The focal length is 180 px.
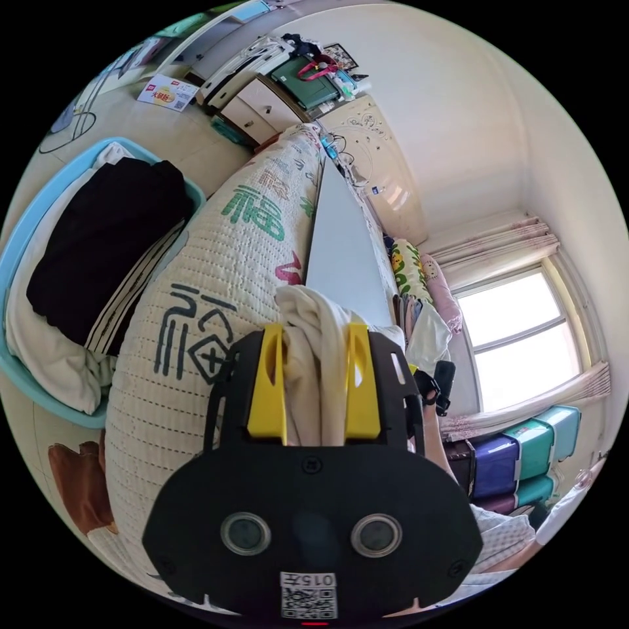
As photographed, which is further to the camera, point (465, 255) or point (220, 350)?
point (465, 255)

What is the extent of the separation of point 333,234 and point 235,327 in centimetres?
34.9

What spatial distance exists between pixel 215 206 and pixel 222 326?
0.170 meters

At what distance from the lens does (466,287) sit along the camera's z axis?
1.854 meters

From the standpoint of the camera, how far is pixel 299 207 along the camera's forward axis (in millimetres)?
342

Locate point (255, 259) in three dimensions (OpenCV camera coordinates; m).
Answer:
(-0.068, -0.068, 0.192)

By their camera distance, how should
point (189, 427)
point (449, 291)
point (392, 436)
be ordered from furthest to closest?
point (449, 291), point (189, 427), point (392, 436)

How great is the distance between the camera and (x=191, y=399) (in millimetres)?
104

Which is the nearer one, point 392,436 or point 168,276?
point 392,436

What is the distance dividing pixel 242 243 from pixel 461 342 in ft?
7.236

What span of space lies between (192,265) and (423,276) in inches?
75.16

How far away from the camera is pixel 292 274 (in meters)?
0.242

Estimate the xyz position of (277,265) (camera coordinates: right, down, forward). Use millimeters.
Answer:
(-49, -68, 220)

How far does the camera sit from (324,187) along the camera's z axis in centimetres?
50.5

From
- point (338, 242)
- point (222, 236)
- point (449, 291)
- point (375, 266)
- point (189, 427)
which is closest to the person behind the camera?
point (189, 427)

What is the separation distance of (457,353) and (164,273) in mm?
2227

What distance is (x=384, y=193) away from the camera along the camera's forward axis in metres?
1.747

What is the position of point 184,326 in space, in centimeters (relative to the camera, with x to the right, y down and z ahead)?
(-10.2, 0.5, 11.9)

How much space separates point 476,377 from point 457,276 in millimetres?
1184

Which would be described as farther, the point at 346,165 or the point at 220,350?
the point at 346,165

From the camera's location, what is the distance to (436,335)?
2.579 ft

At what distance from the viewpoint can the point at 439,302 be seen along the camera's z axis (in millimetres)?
1467

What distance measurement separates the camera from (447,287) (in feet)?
4.994
